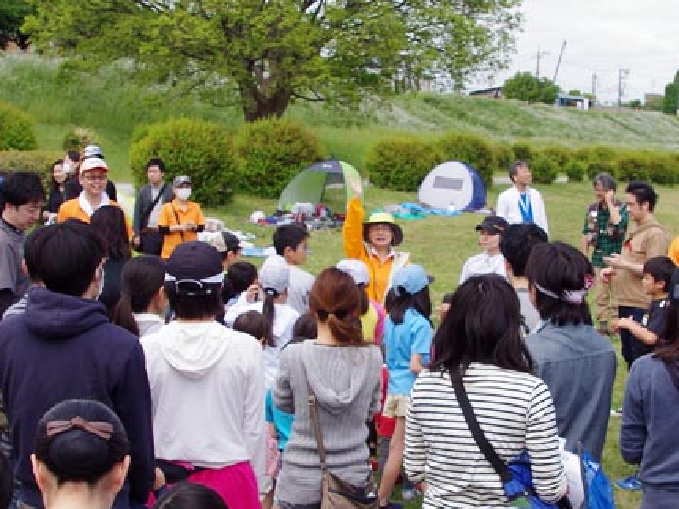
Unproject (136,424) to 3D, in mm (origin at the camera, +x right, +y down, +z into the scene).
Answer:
(-695, 585, 3854)

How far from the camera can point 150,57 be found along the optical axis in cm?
3119

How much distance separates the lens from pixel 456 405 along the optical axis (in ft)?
11.8

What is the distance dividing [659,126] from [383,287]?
6198 cm

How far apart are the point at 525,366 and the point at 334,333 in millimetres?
997

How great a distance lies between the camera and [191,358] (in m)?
4.24

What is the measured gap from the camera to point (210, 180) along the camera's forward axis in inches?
891

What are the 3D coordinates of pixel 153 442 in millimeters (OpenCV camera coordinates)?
(-693, 703, 4195)

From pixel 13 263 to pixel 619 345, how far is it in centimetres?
672

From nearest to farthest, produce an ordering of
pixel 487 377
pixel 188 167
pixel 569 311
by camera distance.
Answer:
1. pixel 487 377
2. pixel 569 311
3. pixel 188 167

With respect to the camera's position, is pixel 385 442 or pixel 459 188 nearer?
pixel 385 442

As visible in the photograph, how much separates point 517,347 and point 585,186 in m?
32.1

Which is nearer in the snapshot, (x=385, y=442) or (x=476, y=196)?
(x=385, y=442)

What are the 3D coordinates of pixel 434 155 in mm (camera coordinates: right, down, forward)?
(2524, -2630, 29325)

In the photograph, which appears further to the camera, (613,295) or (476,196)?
(476,196)

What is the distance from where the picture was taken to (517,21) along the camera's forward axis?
33.6 m

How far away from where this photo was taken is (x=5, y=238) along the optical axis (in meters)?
5.97

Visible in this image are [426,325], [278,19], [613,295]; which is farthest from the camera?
[278,19]

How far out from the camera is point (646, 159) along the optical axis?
3930cm

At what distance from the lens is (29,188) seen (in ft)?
20.3

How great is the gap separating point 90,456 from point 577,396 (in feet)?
7.93

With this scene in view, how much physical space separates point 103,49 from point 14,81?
4.89 m

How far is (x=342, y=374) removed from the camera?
443 centimetres
